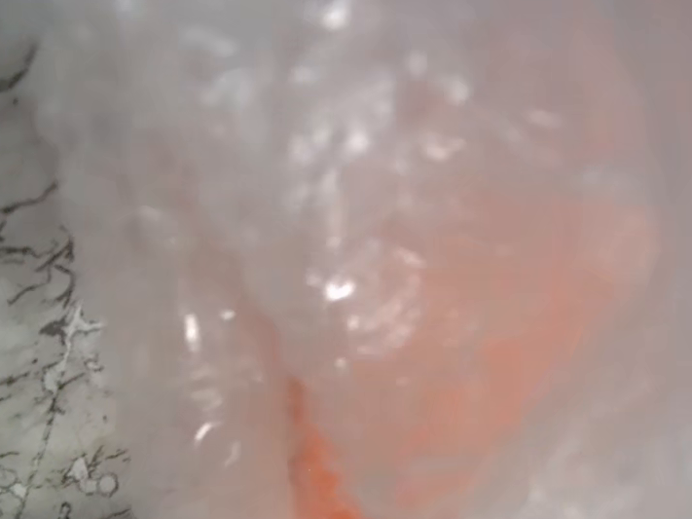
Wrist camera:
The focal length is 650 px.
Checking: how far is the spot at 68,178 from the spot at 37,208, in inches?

The spot at 68,178 and the spot at 37,208 are 0.4 inches apart.

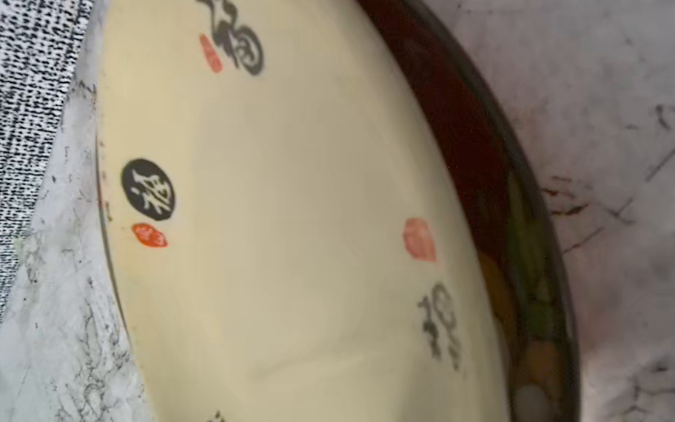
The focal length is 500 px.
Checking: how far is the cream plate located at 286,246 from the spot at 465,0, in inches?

The cream plate located at 286,246 and the spot at 465,0 are 2.7 inches apart.

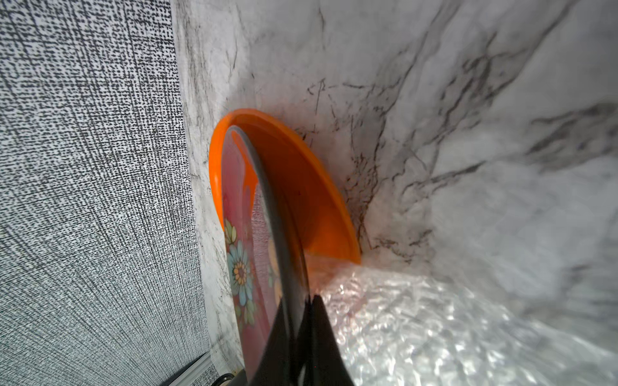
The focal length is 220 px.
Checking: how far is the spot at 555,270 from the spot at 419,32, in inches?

The spot at 555,270 and the spot at 419,32 are 3.1 inches apart.

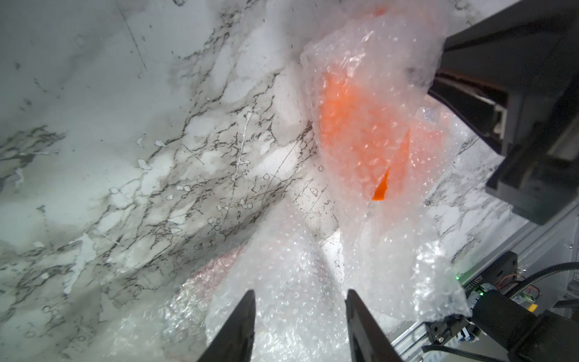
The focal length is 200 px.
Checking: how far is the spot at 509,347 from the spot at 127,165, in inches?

The spot at 509,347 and the spot at 127,165 are 19.0 inches apart.

